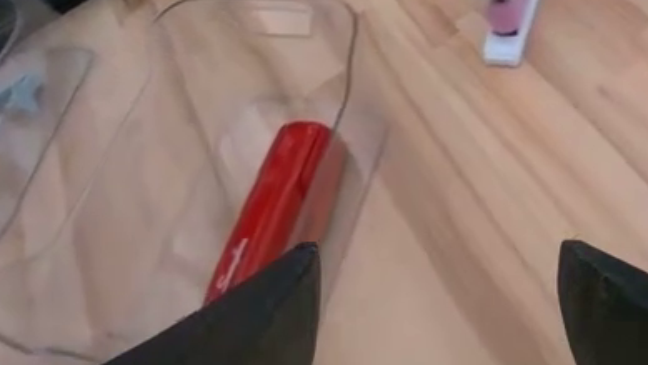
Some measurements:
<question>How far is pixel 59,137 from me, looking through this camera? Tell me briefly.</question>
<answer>561 mm.</answer>
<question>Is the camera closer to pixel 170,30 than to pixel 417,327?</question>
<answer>no</answer>
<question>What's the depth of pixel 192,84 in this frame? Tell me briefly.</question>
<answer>Looks like 526 mm.</answer>
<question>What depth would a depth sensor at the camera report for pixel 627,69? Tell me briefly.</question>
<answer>About 361 mm.</answer>
